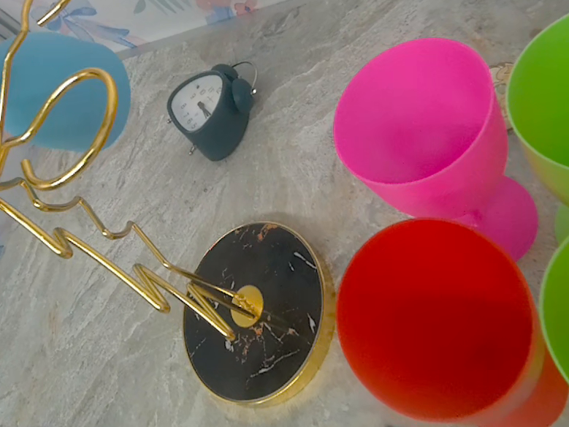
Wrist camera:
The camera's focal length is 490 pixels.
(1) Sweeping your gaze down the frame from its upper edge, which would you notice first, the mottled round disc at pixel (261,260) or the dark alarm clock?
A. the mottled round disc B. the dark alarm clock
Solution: B
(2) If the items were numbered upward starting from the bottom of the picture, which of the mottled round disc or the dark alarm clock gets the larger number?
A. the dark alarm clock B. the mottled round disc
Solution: A
